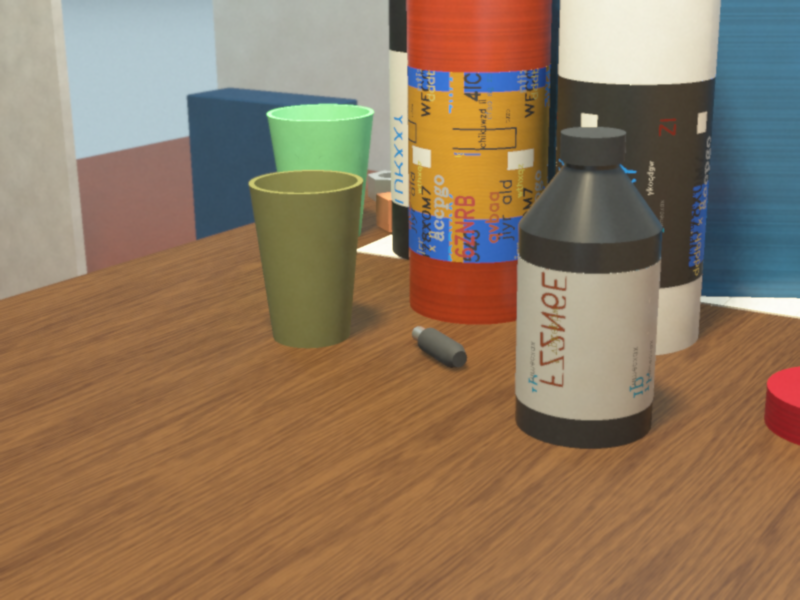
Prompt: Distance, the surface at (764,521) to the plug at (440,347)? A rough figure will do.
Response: Close to 0.23 m.

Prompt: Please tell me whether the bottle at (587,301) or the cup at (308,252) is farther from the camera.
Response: The cup is deeper.

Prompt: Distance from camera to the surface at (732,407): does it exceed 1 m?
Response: No

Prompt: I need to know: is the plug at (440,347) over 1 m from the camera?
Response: No

